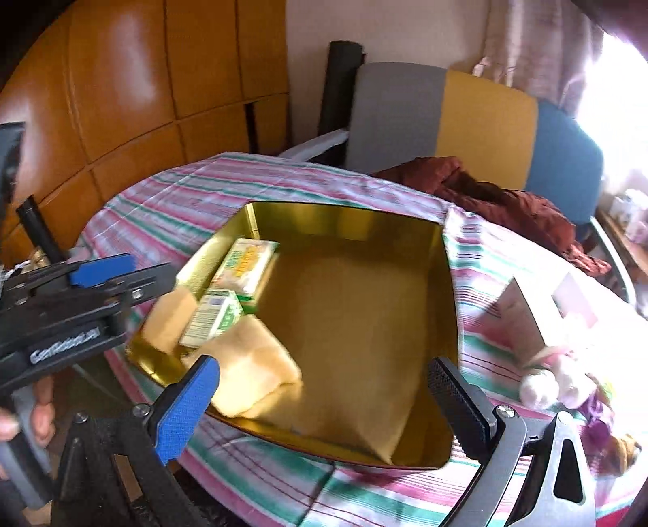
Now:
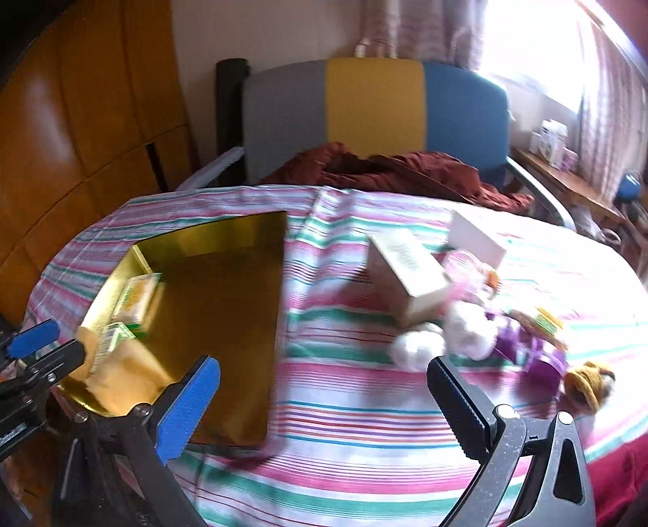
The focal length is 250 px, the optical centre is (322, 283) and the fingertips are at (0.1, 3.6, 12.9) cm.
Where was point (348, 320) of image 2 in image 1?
[483, 349]
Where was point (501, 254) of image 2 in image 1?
[594, 322]
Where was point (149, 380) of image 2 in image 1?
[276, 373]
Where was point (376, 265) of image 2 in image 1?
[516, 305]
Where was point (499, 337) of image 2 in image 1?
[589, 396]
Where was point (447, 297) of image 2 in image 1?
[558, 351]
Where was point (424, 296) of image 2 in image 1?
[551, 347]
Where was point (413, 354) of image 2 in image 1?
[540, 397]
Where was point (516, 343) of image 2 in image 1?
[590, 402]
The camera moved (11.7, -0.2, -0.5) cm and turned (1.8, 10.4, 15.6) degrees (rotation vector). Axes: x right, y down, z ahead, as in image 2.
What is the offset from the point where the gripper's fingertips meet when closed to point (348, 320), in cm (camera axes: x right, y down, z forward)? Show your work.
Match in image 1: (483, 349)
Lens distortion: too large to triangulate
Depth ≈ 25.1 cm
Right of the camera = (x − centre x) × depth / focal length = (348 − 322) × 25.1 / 250 = 2.6 cm
Down from the camera = (y − centre y) × depth / focal length = (320 − 283) × 25.1 / 250 = 3.7 cm
From the fingertips = (right, down, depth) − fingertips = (2.6, 3.7, 25.1) − (0.1, 3.6, 12.9) = (2.5, 0.1, 12.2) cm
Would closing now pinch that exact spot? no
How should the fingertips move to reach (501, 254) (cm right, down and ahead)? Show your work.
Match in image 1: (594, 322)
Lens distortion: too large to triangulate
Depth ≈ 24.6 cm
Right of the camera ≈ 21.8 cm
Down from the camera ≈ -3.5 cm
From the fingertips = (right, down, depth) − fingertips = (21.8, -3.5, 24.6) − (0.1, 3.6, 12.9) = (21.7, -7.1, 11.7) cm
Would closing now pinch that exact spot? no
